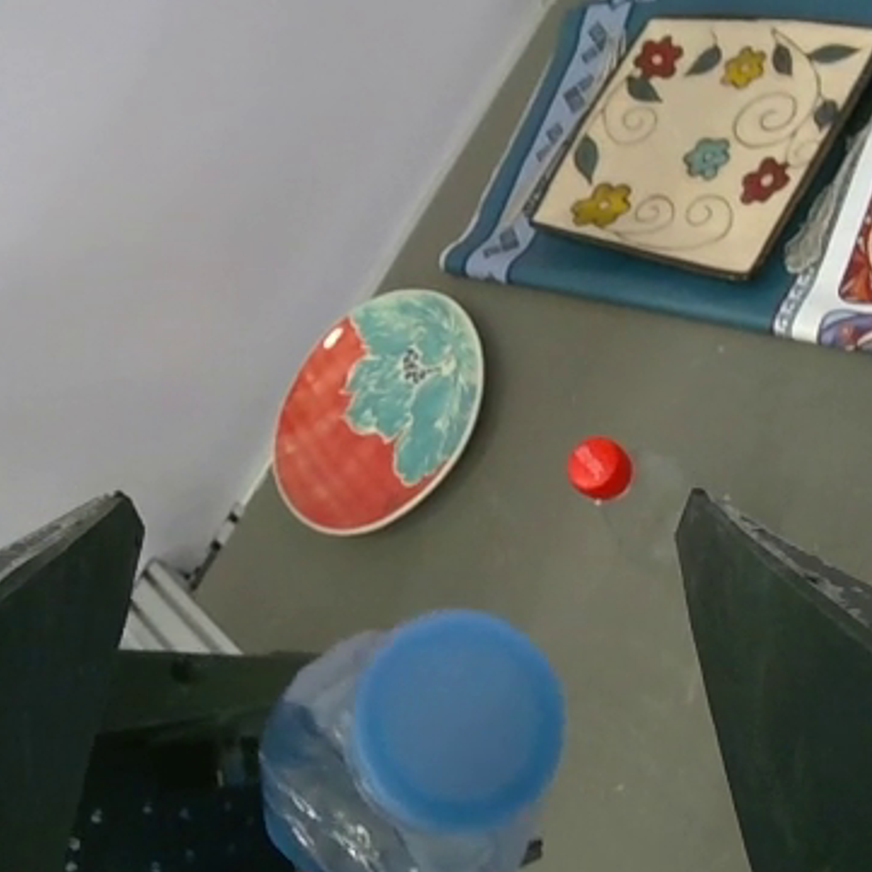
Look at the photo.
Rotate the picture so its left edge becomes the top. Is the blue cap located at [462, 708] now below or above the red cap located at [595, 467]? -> above
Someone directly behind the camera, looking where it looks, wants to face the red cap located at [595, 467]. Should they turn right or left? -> right
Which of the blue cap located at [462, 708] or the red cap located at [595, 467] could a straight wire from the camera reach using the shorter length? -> the blue cap
